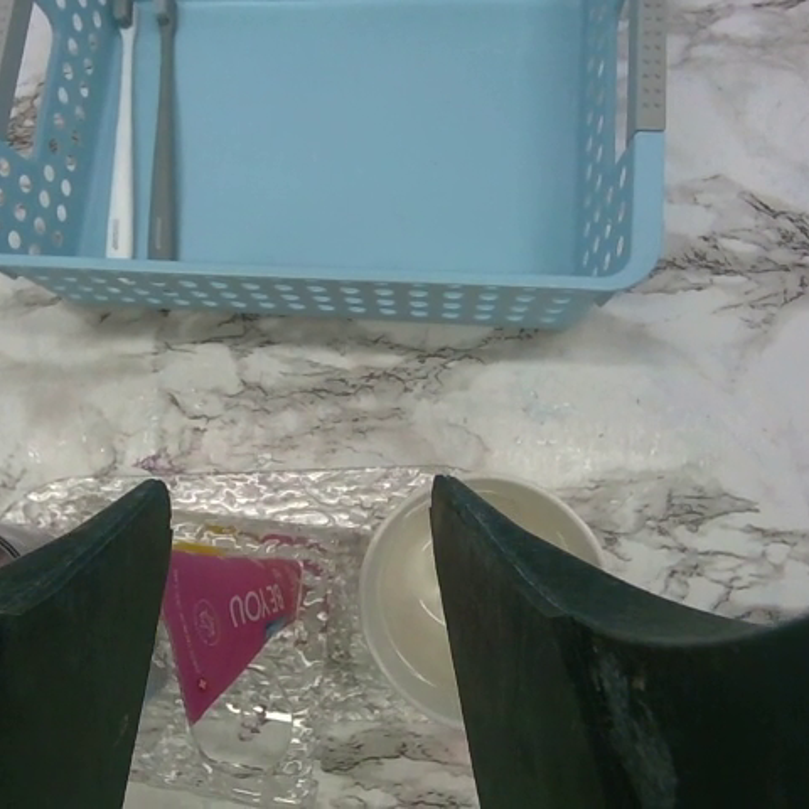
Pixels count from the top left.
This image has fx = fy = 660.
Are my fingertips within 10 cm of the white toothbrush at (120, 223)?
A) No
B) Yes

A) No

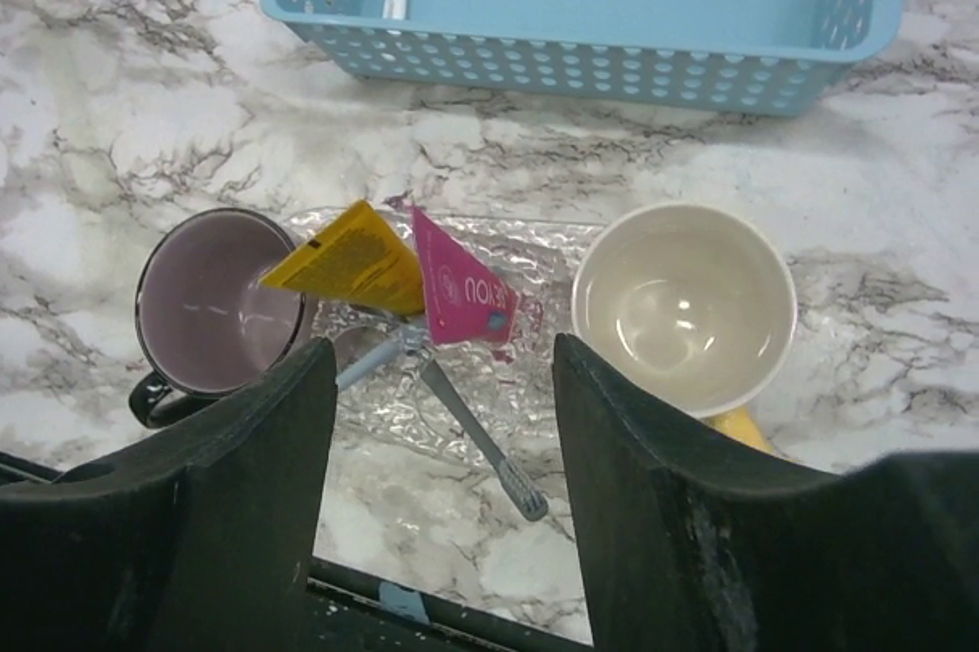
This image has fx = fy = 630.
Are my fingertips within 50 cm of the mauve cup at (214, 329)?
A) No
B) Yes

B) Yes

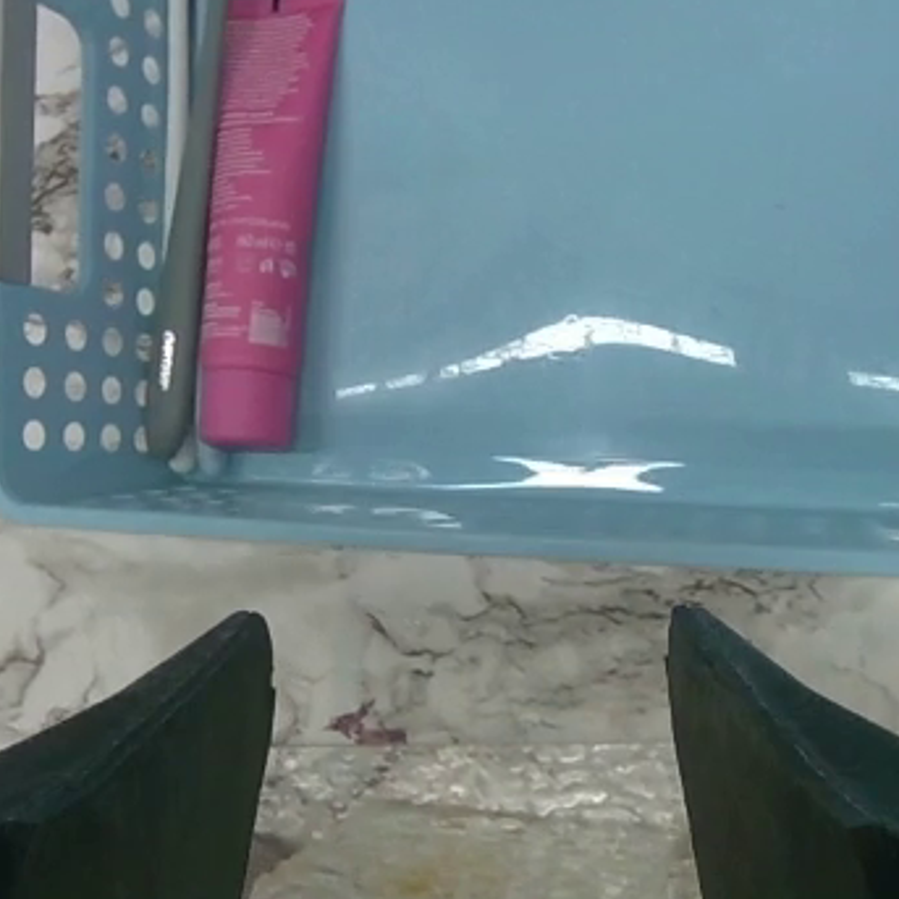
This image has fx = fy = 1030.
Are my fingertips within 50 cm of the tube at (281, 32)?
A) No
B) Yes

B) Yes

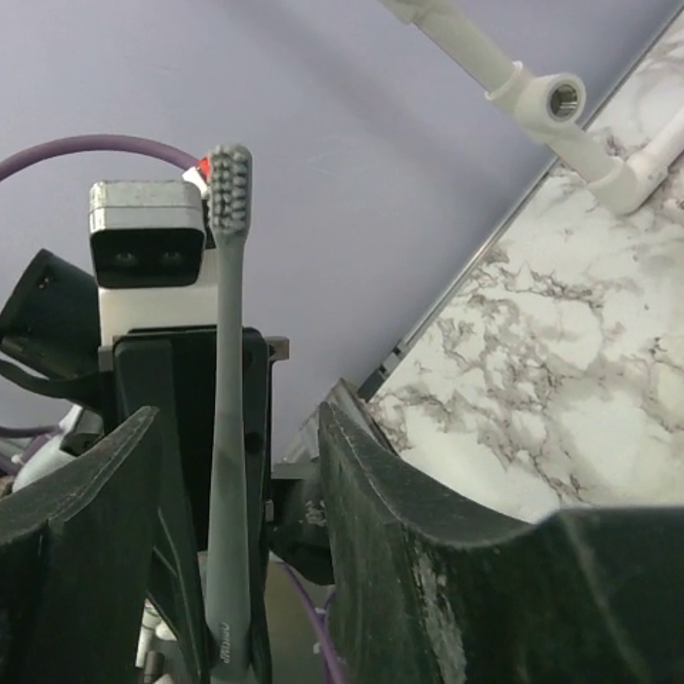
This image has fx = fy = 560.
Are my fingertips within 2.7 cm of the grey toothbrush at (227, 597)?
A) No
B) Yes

A) No

